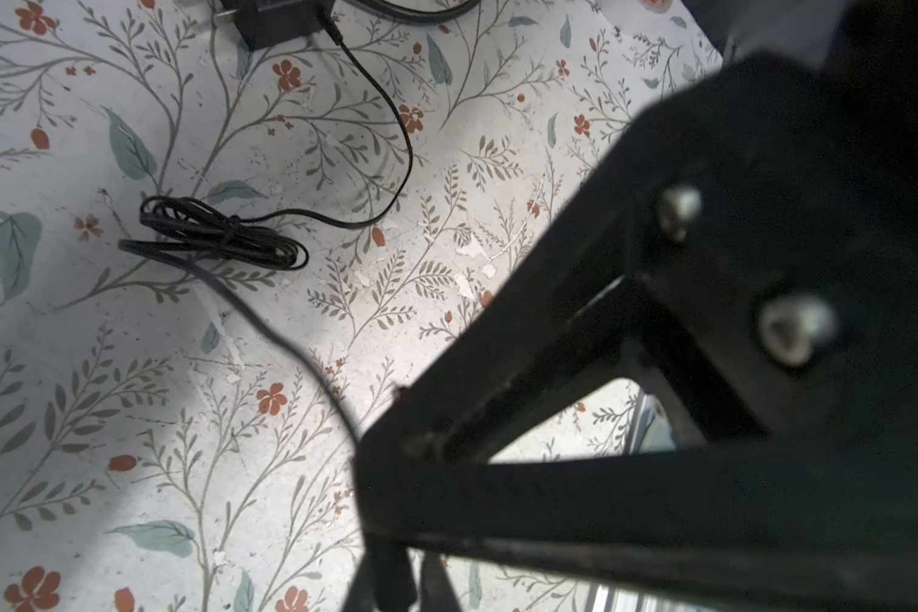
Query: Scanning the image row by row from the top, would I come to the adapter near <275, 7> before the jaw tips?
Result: Yes
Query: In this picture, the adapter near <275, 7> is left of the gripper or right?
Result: Left
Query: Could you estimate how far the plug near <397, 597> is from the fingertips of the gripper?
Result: 20 millimeters
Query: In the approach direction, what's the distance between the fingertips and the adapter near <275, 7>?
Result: 183 millimeters
